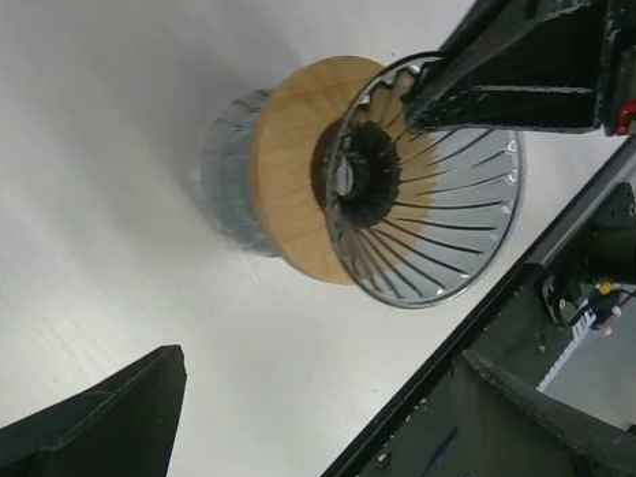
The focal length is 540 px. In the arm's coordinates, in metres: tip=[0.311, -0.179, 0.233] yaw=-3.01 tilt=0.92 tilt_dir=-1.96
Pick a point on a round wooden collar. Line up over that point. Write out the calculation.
Round wooden collar: at (311, 100)
Where the gripper would land: (128, 296)
Gap right in the picture ≈ 0.066 m
Gap up in the picture ≈ 0.103 m
Picture right, in the arm's axes = (cos(yaw), sin(yaw)) = (cos(-3.01), sin(-3.01)) = (-0.991, -0.131)
Picture up, in the arm's axes = (-sin(yaw), cos(yaw)) = (0.131, -0.991)
Move = gap right × picture right + gap up × picture up = 0.066 × (-0.991, -0.131) + 0.103 × (0.131, -0.991) = (-0.052, -0.111) m
Target = tip + move = (0.311, -0.179) + (-0.052, -0.111) = (0.259, -0.290) m
Length of the move = √((-0.052)² + (-0.111)²) = 0.123 m
Lined up to begin with (within 0.02 m)? 0.123 ≥ 0.02, so no
